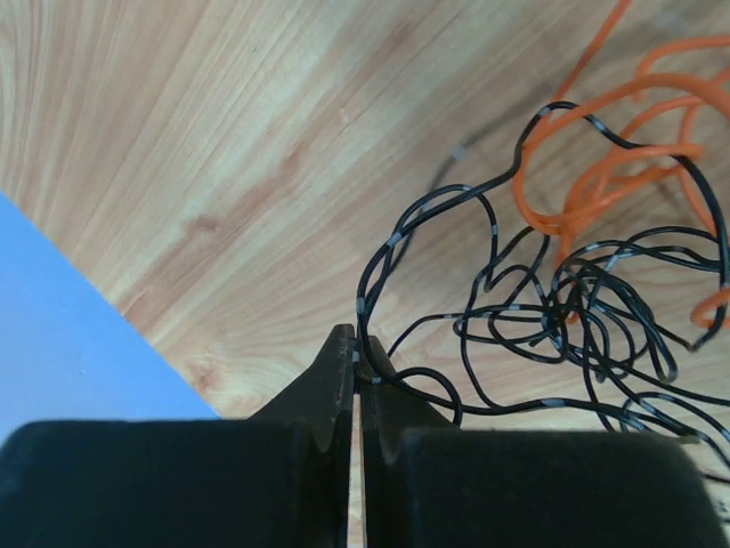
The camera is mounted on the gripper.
Query: Report the depth value at the spot at [183, 155].
a. 9.7 cm b. 18.4 cm c. 5.1 cm
Result: b.
Query: Report the depth value at the spot at [712, 368].
a. 3.1 cm b. 28.0 cm c. 13.5 cm d. 6.5 cm
Result: c.
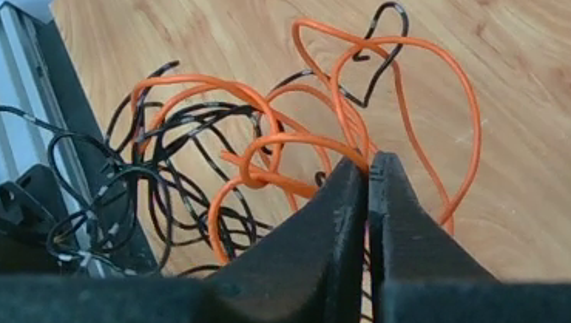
Query: Report the depth value at the spot at [516, 198].
a. 34.6 cm b. 23.5 cm
Result: a.
Query: Report the depth value at the spot at [293, 56].
a. 46.3 cm b. 13.0 cm c. 6.9 cm d. 24.5 cm
Result: a.
